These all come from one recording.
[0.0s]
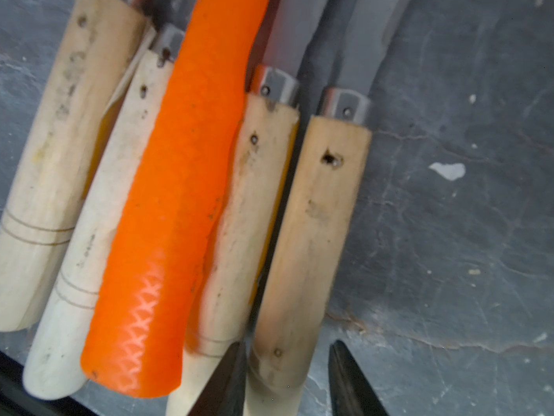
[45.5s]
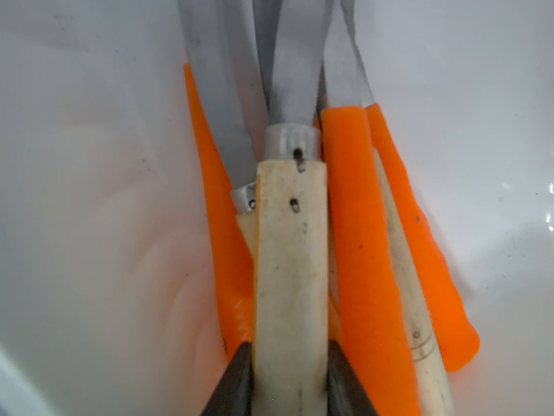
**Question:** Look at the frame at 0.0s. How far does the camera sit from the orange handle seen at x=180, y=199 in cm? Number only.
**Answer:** 7.6

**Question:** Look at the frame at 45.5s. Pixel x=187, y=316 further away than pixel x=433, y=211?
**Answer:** No.

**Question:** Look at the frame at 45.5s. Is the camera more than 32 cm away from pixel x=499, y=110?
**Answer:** No.

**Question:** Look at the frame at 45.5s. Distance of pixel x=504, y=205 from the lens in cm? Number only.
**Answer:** 15.3

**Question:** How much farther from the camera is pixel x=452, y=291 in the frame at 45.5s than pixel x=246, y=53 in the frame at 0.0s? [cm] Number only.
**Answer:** 6.1

